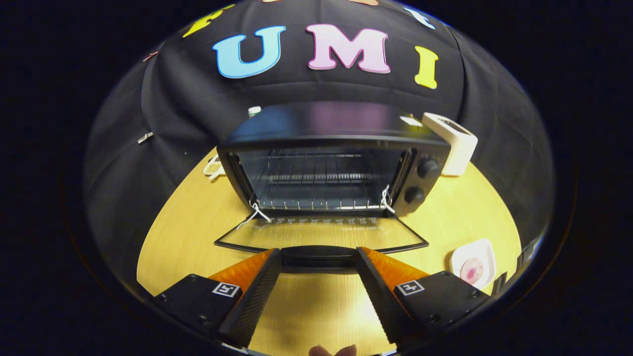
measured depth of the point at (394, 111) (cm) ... 27.4
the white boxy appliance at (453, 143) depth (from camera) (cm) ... 33.3
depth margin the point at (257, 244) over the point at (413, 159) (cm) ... 7.0
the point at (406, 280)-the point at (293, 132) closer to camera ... point at (406, 280)
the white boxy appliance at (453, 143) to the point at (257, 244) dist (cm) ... 56.8
